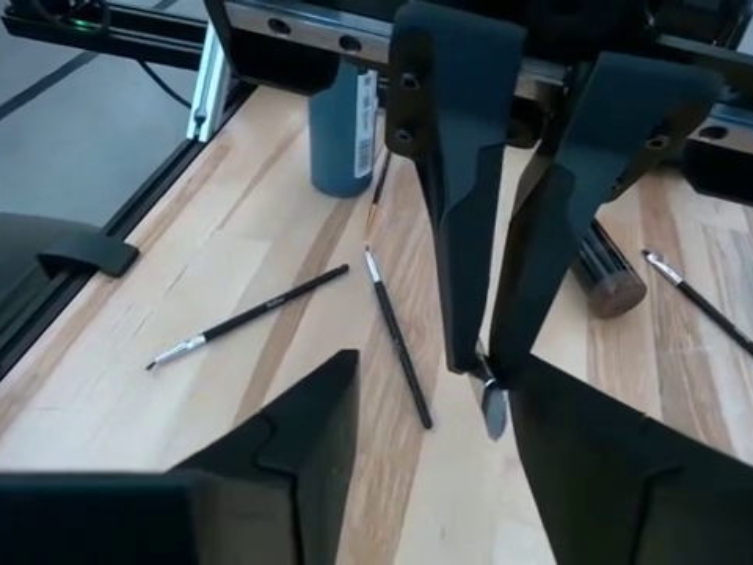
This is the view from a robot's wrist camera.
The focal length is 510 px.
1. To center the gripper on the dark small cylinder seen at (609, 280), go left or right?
Right.
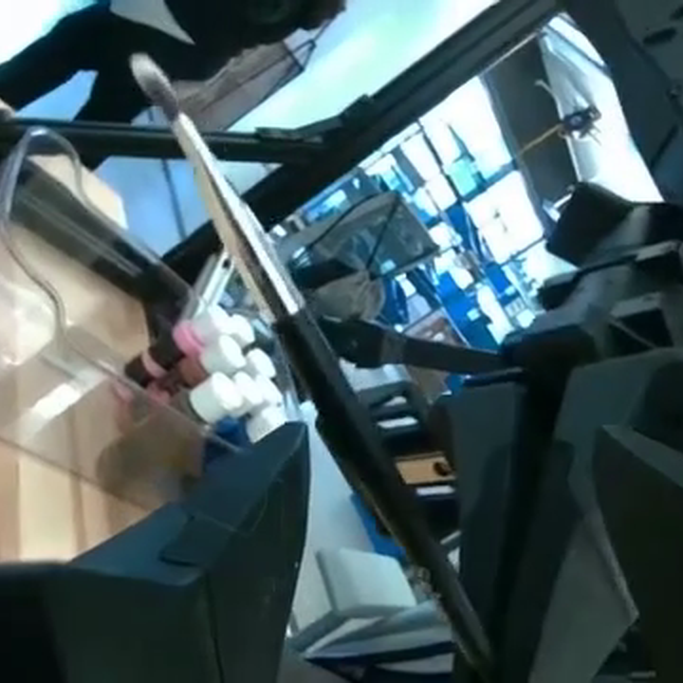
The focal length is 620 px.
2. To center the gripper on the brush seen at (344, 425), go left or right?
Left.
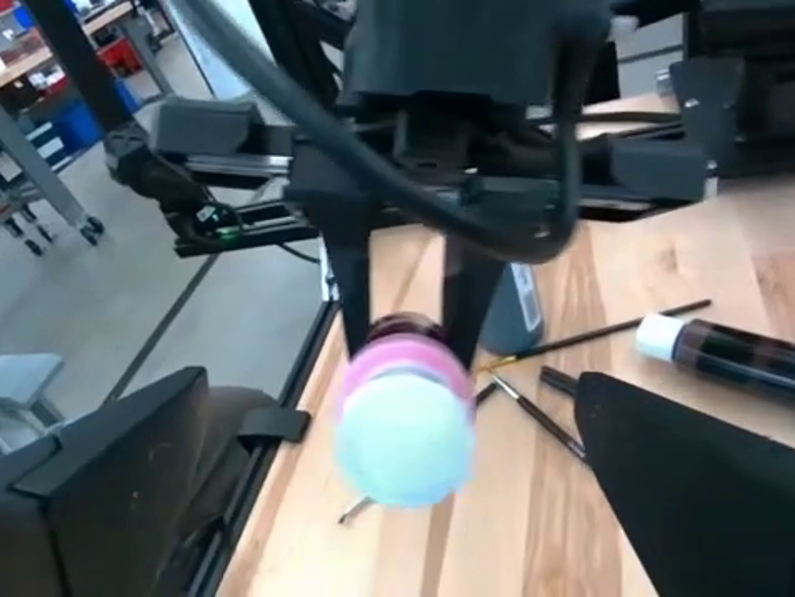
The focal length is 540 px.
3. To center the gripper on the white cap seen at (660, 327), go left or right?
Right.
